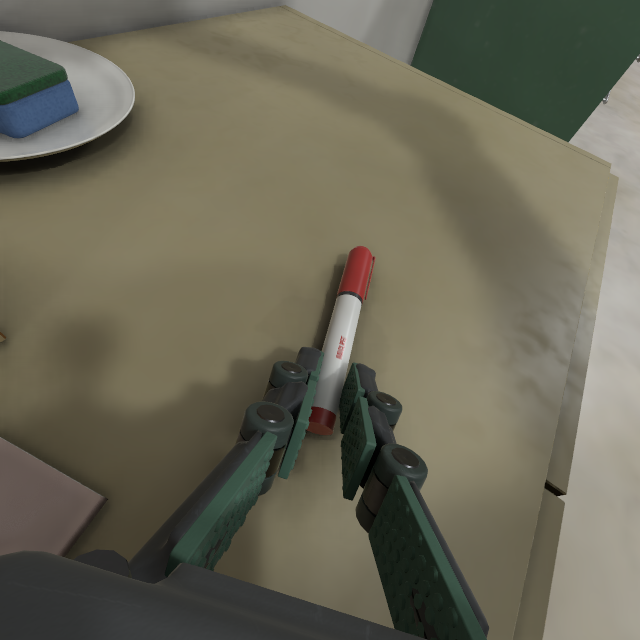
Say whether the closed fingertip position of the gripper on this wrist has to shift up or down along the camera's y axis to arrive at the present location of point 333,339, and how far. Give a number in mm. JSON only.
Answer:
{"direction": "up", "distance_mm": 24}

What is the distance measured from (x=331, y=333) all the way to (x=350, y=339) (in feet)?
0.039

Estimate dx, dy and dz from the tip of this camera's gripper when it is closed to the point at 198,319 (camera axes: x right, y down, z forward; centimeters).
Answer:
(-8.0, -3.6, 4.2)

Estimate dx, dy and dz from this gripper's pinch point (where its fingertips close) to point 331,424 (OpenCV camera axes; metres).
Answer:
(0.001, 0.017, 0.004)

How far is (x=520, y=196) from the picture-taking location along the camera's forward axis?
1.214 ft

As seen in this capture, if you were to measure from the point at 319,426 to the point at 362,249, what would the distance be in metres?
0.130

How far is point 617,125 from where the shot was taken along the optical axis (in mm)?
2268

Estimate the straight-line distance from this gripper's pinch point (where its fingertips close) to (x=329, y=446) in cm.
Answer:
3.5

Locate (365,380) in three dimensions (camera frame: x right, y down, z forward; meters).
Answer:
(0.022, 0.029, 0.161)

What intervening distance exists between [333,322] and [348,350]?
21mm

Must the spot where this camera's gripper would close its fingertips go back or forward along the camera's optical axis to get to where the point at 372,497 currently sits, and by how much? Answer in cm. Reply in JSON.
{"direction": "back", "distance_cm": 5.9}

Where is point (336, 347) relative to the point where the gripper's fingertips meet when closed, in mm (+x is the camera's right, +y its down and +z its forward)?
(4, -20, 27)

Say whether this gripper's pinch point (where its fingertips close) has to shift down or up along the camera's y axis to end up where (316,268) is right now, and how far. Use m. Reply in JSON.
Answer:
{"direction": "up", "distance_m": 0.074}

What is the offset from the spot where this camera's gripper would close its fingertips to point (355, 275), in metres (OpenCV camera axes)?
(0.019, -0.065, 0.060)

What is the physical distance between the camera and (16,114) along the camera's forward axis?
0.246m

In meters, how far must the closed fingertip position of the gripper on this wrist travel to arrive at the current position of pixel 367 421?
0.043

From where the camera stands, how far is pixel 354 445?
124 mm

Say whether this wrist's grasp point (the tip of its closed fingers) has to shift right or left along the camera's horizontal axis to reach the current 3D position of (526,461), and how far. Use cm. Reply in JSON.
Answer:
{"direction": "right", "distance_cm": 11.6}

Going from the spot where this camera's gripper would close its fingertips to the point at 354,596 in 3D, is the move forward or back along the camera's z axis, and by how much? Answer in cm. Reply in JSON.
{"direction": "back", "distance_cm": 1.9}

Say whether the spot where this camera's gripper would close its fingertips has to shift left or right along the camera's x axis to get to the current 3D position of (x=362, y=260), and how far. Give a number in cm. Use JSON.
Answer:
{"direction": "right", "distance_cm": 2.4}
